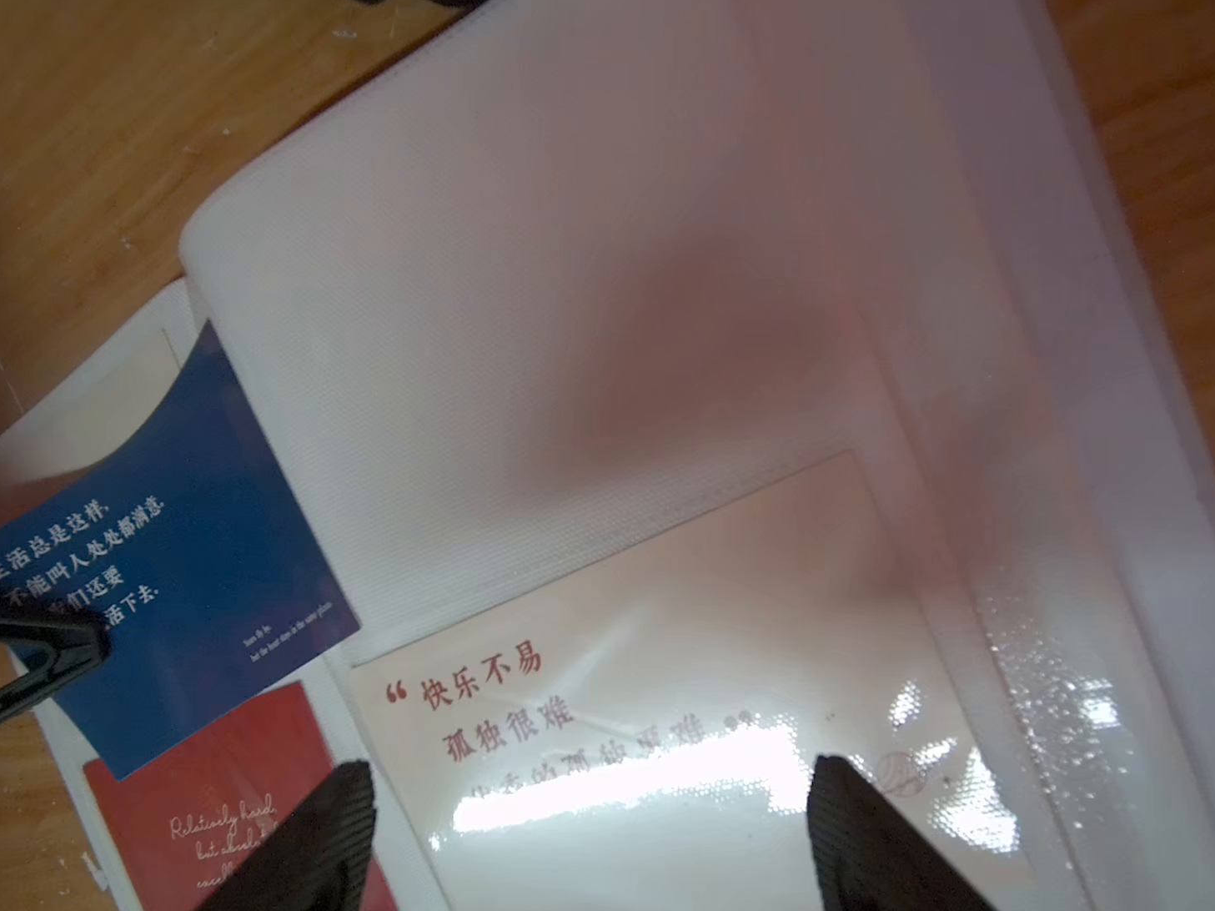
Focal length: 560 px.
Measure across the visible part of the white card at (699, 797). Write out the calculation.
True size ≈ 15.5 cm
Opposite edges: (455, 905), (954, 685)
Apparent size = √((954 − 455)² + (905 − 685)²) = 545 px
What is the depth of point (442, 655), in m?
0.161
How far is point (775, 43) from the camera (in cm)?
12.3
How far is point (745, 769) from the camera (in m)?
0.142
